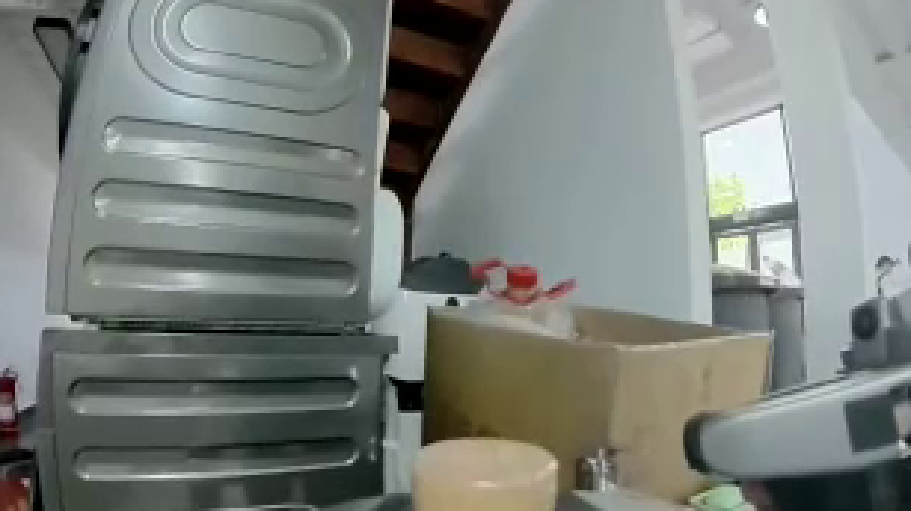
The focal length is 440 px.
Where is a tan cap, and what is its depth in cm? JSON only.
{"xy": [485, 491], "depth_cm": 8.8}
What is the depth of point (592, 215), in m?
1.419
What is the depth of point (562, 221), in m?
1.542
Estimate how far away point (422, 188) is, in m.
2.611
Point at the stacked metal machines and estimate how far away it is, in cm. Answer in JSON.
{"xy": [221, 271], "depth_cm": 58.8}
